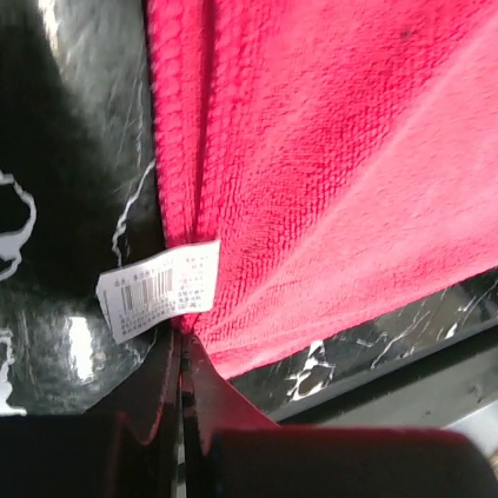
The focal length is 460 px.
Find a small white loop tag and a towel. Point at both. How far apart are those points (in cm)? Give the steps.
Small white loop tag: pixel (155, 289), depth: about 12.7 cm
Towel: pixel (365, 147), depth: about 12.1 cm
Difference in the image plane: about 6.8 cm
Depth difference = 12.7 - 12.1 = 0.6 cm
Distance = sqrt(difference in the image plane^2 + depth difference^2) = sqrt(6.8^2 + 0.6^2) = 6.8 cm
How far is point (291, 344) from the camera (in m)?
0.180
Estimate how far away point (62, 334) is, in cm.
12.8
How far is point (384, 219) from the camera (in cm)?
15.0
